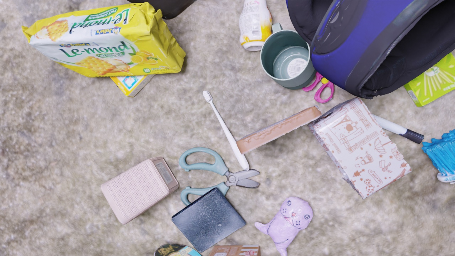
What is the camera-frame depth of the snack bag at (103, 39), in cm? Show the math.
Opposite edges: (32, 45), (173, 36)
True size parallel to the image plane: about 25.3 cm
Size in the image = sqrt((173 - 32)^2 + (45 - 36)^2) = 141 px
Focal length: about 330 px
Distance from the camera = focal length * true size / size in the image = 330 * 25.3 / 141 = 59.2 cm
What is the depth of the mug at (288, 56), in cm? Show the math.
Opposite edges: (263, 45), (316, 73)
True size parallel to the image plane: about 10.5 cm
Size in the image = sqrt((316 - 263)^2 + (73 - 45)^2) = 60 px
Distance from the camera = focal length * true size / size in the image = 330 * 10.5 / 60 = 57.8 cm
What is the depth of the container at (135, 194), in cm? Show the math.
Opposite edges: (110, 206), (170, 170)
True size parallel to the image plane: about 14.0 cm
Size in the image = sqrt((170 - 110)^2 + (206 - 170)^2) = 70 px
Distance from the camera = focal length * true size / size in the image = 330 * 14.0 / 70 = 66.0 cm
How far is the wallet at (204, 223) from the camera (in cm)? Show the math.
Opposite edges: (185, 236), (232, 205)
True size parallel to the image plane: about 11.2 cm
Size in the image = sqrt((232 - 185)^2 + (236 - 205)^2) = 56 px
Distance from the camera = focal length * true size / size in the image = 330 * 11.2 / 56 = 66.0 cm
